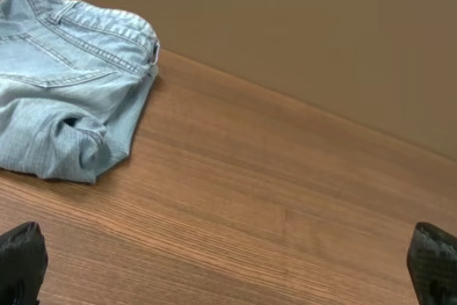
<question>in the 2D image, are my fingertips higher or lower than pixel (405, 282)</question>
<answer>Higher.</answer>
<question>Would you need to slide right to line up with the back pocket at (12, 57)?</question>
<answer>No.</answer>
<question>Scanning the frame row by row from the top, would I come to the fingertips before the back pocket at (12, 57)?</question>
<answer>No.</answer>
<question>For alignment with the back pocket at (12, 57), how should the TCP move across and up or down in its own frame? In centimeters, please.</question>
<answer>Left by 22.1 centimeters, then down by 4.8 centimeters.</answer>
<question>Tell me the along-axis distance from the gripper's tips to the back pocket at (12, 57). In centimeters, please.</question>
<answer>29.2 centimeters.</answer>
